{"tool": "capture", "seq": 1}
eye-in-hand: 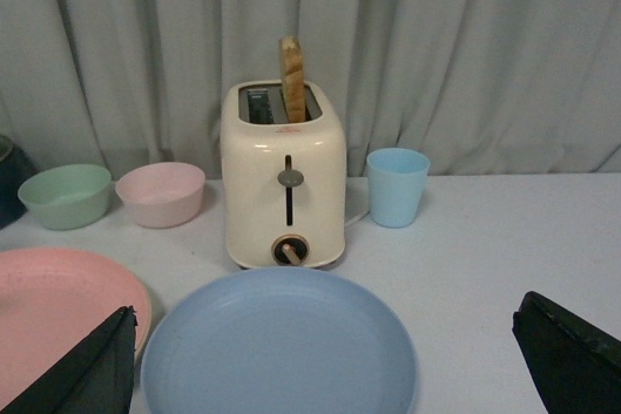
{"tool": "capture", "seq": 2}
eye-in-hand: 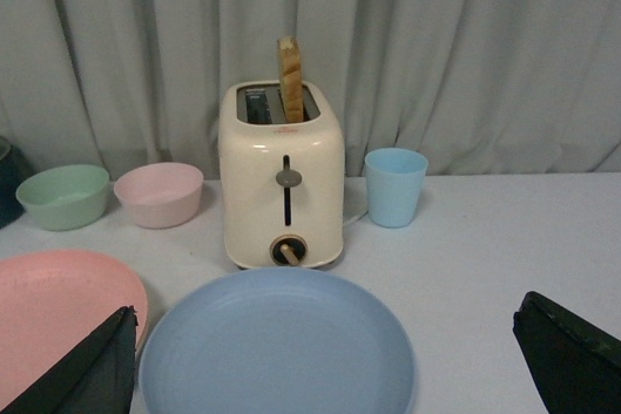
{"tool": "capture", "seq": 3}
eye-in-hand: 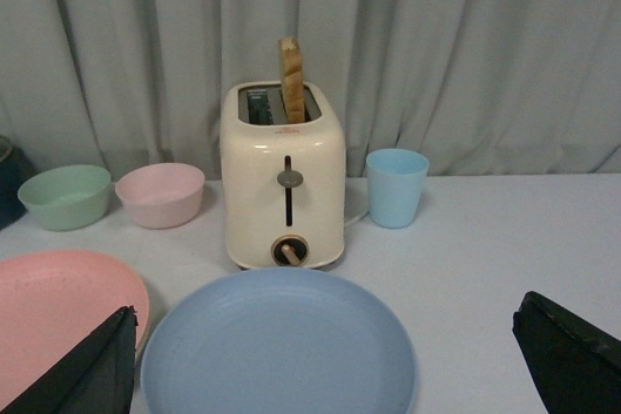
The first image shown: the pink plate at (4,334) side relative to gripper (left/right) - Left.
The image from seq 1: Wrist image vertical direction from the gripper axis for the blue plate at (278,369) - Down.
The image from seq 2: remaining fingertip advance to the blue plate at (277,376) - 7.8 in.
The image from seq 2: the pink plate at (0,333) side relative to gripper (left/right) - Left.
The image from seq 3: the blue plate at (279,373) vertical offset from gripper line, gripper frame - Down: 10.3 in.
